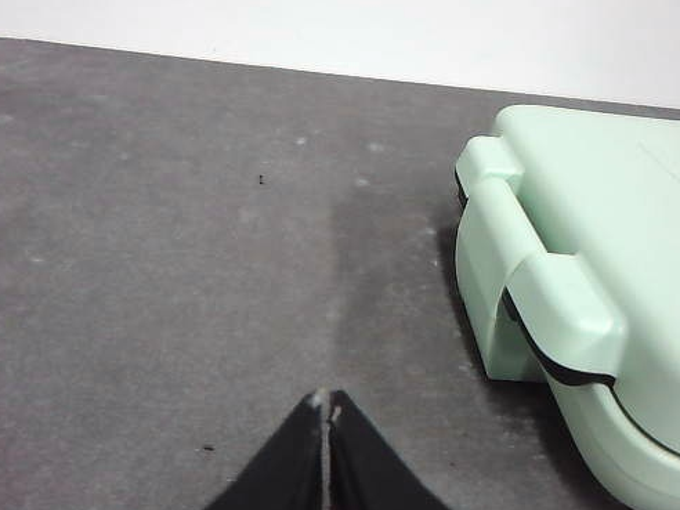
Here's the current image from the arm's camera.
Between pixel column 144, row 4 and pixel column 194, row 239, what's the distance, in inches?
Approx. 15 inches.
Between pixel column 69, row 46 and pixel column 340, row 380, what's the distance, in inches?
Approx. 22 inches.
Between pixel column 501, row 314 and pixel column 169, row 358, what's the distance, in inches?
Approx. 6 inches.
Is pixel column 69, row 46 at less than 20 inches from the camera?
Nope.
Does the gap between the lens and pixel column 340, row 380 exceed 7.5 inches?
Yep.
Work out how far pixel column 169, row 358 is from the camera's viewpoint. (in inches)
Approx. 12 inches.
